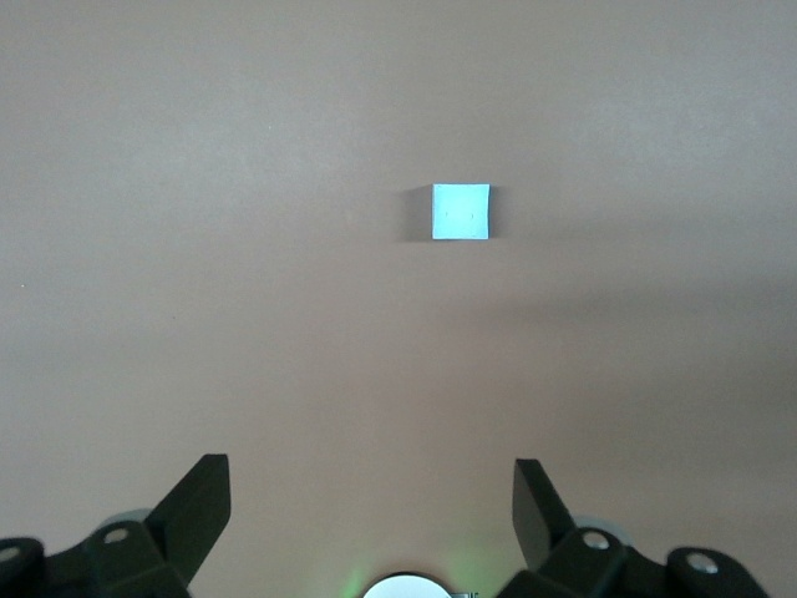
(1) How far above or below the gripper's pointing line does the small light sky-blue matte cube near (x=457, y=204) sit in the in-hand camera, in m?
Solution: up: 0.139 m
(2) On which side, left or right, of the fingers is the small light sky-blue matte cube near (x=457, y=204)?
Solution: right
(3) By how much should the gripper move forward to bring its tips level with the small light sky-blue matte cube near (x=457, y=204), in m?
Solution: 0.382 m
